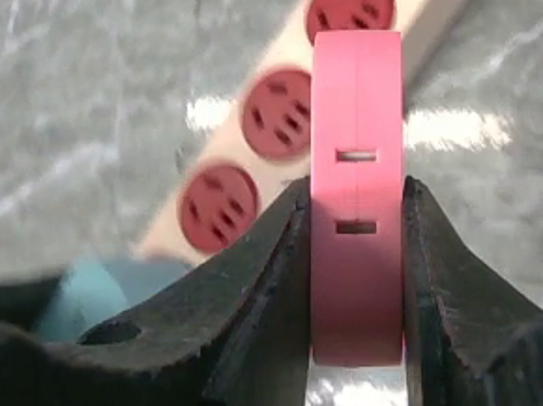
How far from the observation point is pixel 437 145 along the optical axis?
0.284 metres

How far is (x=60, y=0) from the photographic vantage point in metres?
0.373

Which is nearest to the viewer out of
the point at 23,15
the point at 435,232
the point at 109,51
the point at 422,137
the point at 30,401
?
the point at 30,401

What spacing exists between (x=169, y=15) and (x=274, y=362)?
0.262 m

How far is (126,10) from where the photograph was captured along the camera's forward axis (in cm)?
35.5

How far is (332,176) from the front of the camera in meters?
0.131

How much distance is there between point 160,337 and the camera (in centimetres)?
8.0

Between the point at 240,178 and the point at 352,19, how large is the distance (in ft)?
0.237

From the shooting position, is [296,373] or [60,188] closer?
[296,373]

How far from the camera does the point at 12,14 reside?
0.387m

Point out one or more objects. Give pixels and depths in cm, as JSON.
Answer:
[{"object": "flat pink plug", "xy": [358, 199], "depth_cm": 13.0}]

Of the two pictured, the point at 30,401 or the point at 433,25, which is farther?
the point at 433,25

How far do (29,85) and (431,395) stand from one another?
343mm

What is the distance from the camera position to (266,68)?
0.280 metres

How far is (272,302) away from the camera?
10.2 cm

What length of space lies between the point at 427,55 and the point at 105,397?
0.252 metres

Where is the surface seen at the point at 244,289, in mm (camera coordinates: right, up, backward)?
(-3, -11, -96)

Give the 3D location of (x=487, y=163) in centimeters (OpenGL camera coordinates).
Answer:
(8.3, 1.5, -27.4)
